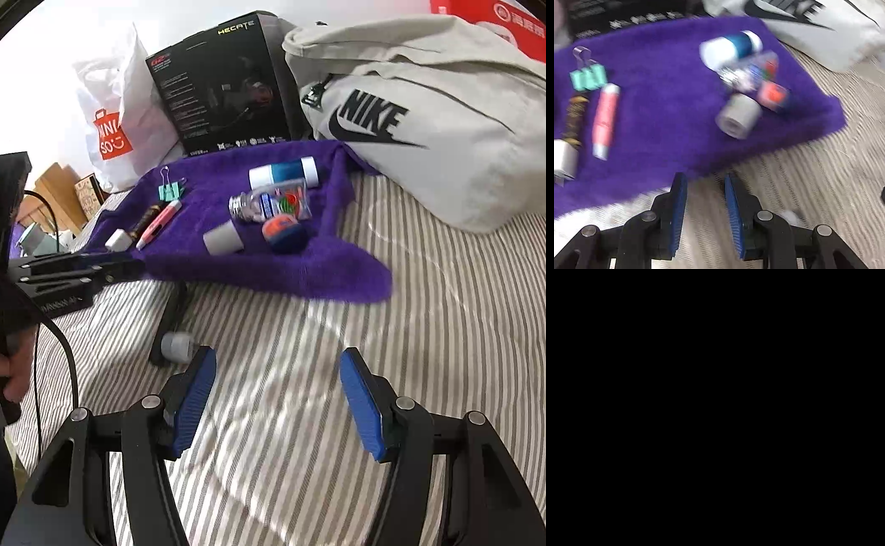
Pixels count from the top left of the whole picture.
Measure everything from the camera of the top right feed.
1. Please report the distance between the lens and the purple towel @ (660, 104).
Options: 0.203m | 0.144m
0.203m
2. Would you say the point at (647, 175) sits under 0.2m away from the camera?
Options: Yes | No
Yes
